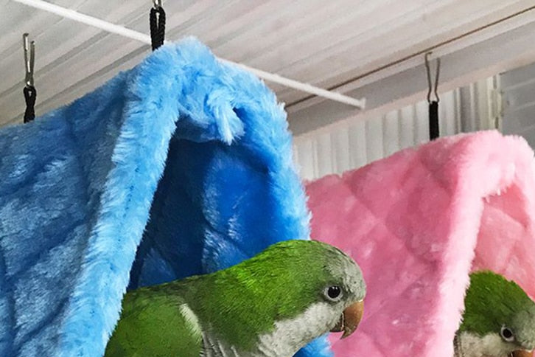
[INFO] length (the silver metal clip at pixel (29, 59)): 3.0 centimeters.
